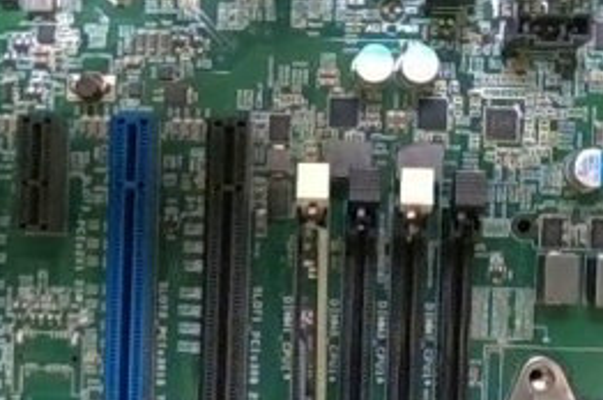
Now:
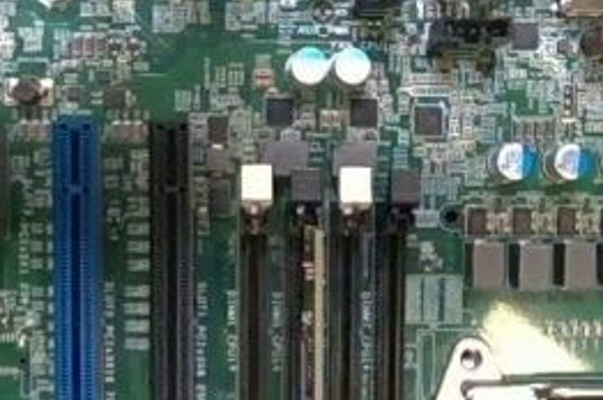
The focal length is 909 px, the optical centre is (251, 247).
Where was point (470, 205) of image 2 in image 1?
[545, 215]
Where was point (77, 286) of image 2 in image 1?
[128, 284]
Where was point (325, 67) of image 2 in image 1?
[392, 66]
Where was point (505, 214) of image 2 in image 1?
[583, 226]
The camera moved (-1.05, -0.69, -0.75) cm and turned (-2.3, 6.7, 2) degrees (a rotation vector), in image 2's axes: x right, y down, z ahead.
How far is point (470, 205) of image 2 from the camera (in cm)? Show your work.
Match in image 1: (545, 215)
Lens distortion: small
Without the rotation = (545, 215) rotated by (2.3, -6.7, -2) degrees = (430, 172)
Shift in x = 430 - 470 = -40 px
Pixels from centre = 430 - 251 = 179 px
Depth = (focal length × move right - pixels from centre × move ahead) / shift = (909 × (-1.05) - 179 × (-0.75)) / (-40) = (-954.45 - (-134.25)) / (-40) = -820.2 / (-40) = 20.5 cm
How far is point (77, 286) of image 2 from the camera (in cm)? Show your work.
Match in image 1: (128, 284)
Lens distortion: small
Without the rotation = (128, 284) rotated by (2.3, -6.7, -2) degrees = (18, 254)
Shift in x = 18 - 77 = -59 px
Pixels from centre = 18 - 251 = -233 px
Depth = (focal length × move right - pixels from centre × move ahead) / shift = (909 × (-1.05) - (-233) × (-0.75)) / (-59) = (-954.45 - 174.75) / (-59) = -1129.2 / (-59) = 19.1 cm
